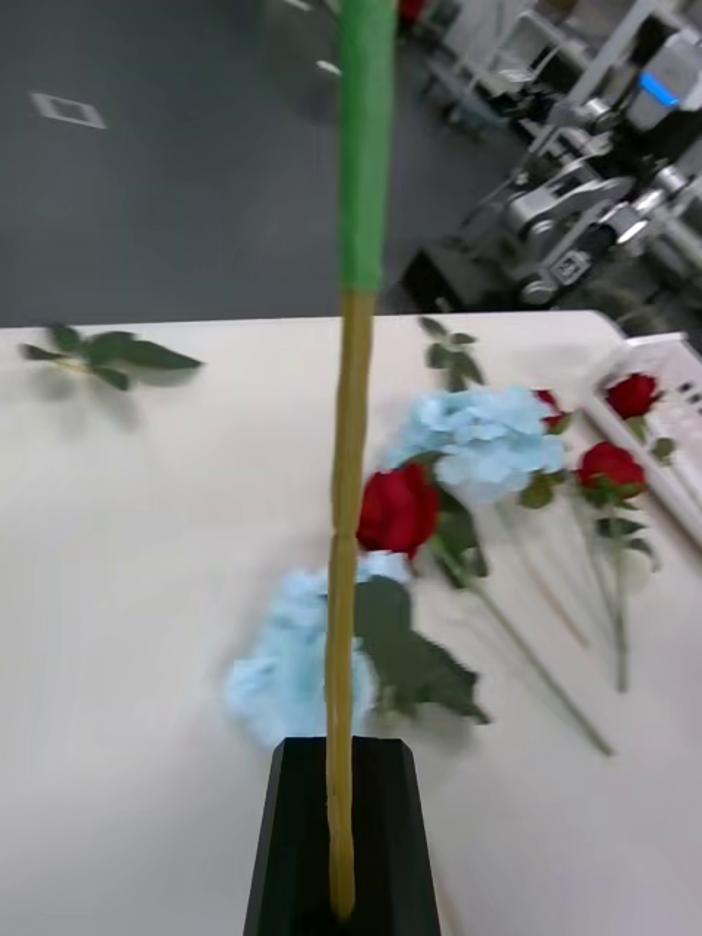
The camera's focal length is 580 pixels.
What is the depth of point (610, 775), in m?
0.48
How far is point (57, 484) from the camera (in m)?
0.39
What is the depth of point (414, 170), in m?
3.63
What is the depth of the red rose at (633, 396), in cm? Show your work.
True size ≈ 7.4 cm
Endpoints: (613, 409), (656, 383)
Size in pixels = √((656 - 613)² + (409 - 383)²) = 50 px
Depth = focal length × true size / size in pixels = 580 × 7.4 / 50 = 85.8 cm
